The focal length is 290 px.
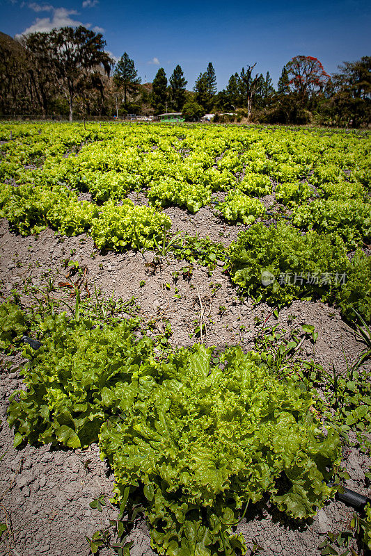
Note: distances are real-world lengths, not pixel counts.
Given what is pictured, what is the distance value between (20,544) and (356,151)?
53.3ft

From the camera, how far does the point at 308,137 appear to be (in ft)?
51.7

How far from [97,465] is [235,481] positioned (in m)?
1.49

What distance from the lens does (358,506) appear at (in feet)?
8.85

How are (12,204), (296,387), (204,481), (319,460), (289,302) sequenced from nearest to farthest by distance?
(204,481), (319,460), (296,387), (289,302), (12,204)

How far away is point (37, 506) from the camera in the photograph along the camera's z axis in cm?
283

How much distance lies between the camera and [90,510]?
279 cm

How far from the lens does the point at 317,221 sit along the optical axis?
6.29m

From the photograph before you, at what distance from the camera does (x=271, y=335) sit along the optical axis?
4.20 metres

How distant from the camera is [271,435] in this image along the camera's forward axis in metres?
2.57

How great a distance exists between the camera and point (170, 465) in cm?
244

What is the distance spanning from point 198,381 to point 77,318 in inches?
86.4

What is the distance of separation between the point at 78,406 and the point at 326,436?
2.52 meters

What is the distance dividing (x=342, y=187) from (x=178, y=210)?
4.72 metres

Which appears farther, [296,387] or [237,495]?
[296,387]

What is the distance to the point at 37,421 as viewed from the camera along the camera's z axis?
3109mm

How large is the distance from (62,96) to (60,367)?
7276 cm

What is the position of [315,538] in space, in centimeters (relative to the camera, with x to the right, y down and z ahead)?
(115, 231, 258)

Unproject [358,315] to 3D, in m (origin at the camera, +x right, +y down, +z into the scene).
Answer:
(2.46, 0.54, 4.17)

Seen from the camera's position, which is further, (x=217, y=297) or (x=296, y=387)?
(x=217, y=297)

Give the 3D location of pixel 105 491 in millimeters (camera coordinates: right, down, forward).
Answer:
(-795, 2118, 2902)

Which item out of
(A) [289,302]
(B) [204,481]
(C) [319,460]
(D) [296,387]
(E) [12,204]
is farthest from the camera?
(E) [12,204]

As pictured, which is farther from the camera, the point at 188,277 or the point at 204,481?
the point at 188,277
